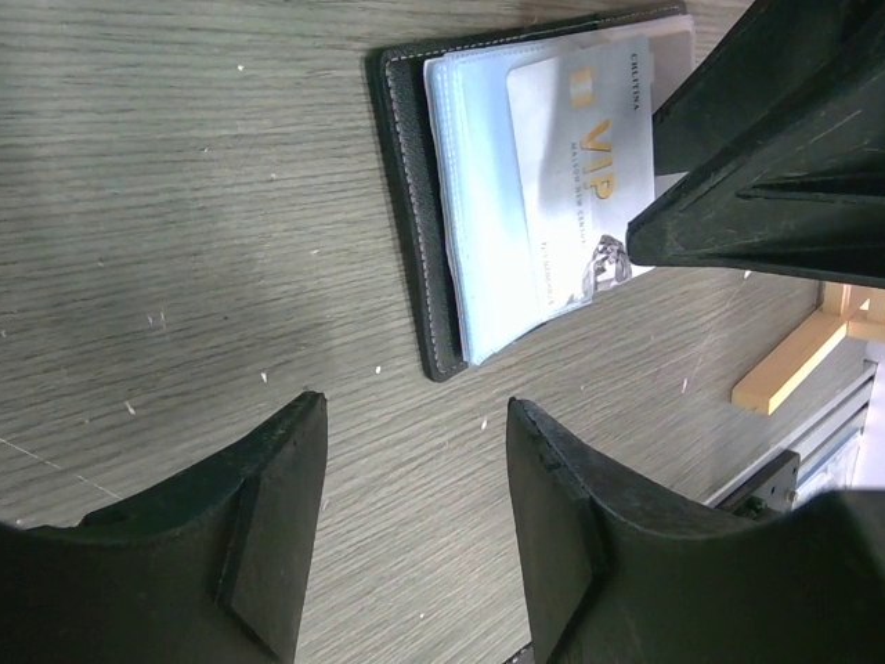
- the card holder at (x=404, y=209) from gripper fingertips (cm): 6.2
